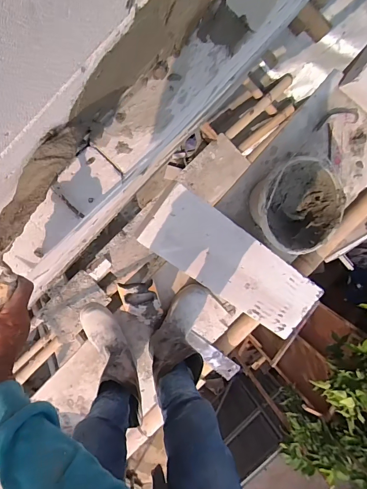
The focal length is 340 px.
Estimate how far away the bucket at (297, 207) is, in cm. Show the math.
Endpoints: (256, 226), (339, 183)
Physical size: about 26.2 cm
Apparent size = sqrt((339 - 256)^2 + (226 - 183)^2) = 93 px
Distance from the camera = focal length * physical size / apparent size = 340 * 26.2 / 93 = 95.8 cm
